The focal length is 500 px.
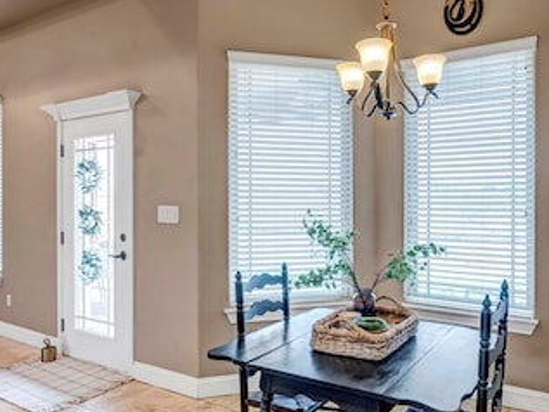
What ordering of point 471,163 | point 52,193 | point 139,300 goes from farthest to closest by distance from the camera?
1. point 52,193
2. point 139,300
3. point 471,163

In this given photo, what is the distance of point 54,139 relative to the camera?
4.83 m

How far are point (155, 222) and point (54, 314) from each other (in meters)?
1.65

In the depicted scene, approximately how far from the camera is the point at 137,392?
3.82 m

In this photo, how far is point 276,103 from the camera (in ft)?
12.1

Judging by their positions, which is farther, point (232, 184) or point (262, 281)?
point (232, 184)

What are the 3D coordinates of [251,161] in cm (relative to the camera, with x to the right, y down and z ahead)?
(-14, -32, 370)

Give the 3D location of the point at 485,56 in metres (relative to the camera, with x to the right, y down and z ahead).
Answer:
(1.42, -1.01, 3.18)

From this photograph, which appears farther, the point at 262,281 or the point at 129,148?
the point at 129,148

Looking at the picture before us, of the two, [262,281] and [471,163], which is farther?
[471,163]

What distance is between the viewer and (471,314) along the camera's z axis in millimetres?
3261

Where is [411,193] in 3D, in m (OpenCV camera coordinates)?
(1.02, -0.10, 3.57)

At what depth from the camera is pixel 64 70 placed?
468cm

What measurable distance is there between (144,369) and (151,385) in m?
0.14

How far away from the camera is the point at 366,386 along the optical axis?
1.74m

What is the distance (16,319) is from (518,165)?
4842mm

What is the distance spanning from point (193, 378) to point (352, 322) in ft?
6.22

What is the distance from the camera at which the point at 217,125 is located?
11.9 ft

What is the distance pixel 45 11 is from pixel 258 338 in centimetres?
392

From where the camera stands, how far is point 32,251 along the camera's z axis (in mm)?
5094

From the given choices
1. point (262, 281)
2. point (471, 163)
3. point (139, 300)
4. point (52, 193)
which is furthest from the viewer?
point (52, 193)

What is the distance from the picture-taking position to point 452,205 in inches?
132

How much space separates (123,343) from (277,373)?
258cm
